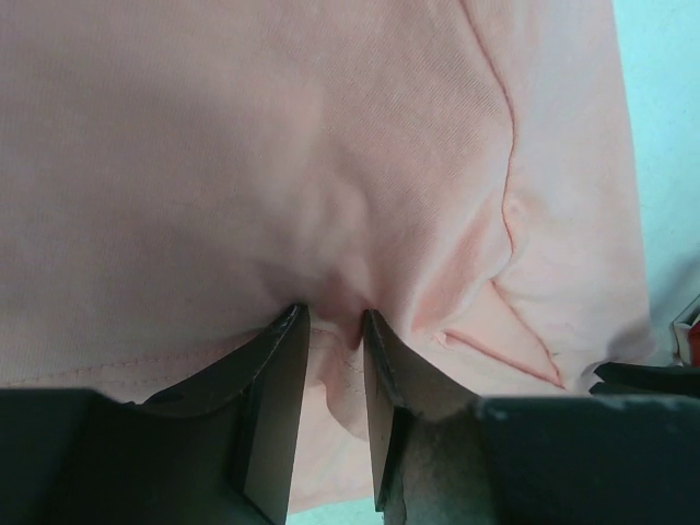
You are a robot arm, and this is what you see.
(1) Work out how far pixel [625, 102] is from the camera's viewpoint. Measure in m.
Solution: 0.175 meters
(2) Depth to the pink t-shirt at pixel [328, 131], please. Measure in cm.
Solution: 11.9 centimeters
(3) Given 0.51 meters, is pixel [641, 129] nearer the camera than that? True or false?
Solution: True
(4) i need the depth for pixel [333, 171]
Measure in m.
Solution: 0.126 meters
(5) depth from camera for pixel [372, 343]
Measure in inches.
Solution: 4.1 inches
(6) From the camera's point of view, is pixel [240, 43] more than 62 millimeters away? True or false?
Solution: True
